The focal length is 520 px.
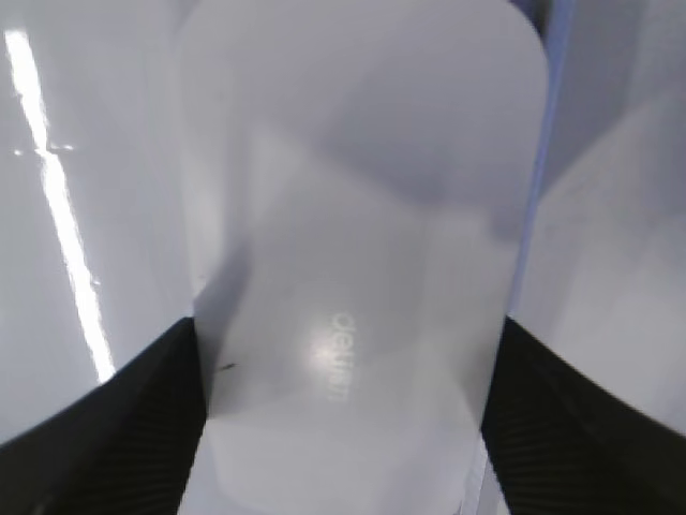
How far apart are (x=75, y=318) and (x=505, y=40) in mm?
136

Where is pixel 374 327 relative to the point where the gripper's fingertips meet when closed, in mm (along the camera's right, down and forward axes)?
(7, -8, -18)

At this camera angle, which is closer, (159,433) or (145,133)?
(159,433)

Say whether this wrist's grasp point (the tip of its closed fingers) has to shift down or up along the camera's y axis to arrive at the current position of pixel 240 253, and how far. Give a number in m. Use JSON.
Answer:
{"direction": "up", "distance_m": 0.023}

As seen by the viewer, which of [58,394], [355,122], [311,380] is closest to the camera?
[355,122]

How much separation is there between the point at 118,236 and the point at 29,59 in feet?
0.15

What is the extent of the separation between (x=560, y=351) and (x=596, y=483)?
9.0 cm

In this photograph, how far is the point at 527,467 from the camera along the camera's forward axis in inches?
3.68

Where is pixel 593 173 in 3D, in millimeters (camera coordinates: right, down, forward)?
(60, -16, 128)

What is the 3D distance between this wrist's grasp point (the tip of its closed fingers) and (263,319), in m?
0.03

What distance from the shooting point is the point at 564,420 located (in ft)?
0.26

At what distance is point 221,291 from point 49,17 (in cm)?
7.1

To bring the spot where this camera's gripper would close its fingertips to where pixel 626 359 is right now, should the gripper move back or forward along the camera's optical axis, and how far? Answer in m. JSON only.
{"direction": "forward", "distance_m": 0.033}

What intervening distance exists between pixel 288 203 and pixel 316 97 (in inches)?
0.76

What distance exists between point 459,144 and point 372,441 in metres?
0.07

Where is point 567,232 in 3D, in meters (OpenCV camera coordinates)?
(0.057, -0.001, 0.136)

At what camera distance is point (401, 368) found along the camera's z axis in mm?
107

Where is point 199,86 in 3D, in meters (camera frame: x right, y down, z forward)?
(-0.024, -0.025, 0.086)

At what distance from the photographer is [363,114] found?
8.6 centimetres

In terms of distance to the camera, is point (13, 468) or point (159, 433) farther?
point (159, 433)

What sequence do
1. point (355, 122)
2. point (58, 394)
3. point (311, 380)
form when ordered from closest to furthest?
1. point (355, 122)
2. point (311, 380)
3. point (58, 394)

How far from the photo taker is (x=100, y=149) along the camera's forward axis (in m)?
0.13

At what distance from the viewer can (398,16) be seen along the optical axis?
8.0cm

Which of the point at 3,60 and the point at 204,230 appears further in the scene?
the point at 3,60

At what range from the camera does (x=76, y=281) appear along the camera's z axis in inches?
5.79

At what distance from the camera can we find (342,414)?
113 mm

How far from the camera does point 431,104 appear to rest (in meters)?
0.09
